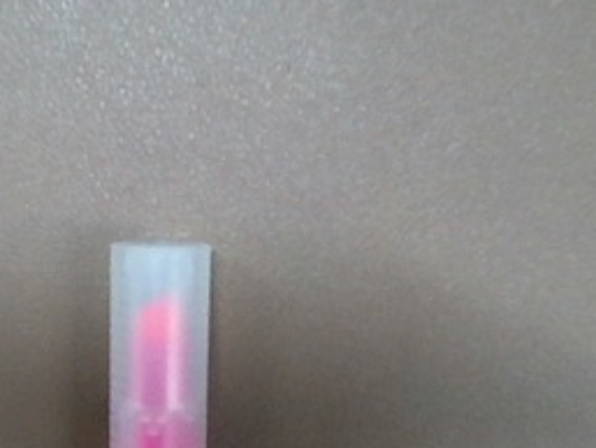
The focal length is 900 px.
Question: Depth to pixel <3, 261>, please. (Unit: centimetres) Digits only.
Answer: 14.1

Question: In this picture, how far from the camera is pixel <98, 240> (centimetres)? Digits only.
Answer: 14.3

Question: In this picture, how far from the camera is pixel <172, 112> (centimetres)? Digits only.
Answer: 14.4

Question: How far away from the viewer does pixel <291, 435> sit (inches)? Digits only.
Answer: 5.8

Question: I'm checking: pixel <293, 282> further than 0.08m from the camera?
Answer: Yes

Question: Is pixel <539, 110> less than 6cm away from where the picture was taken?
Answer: No

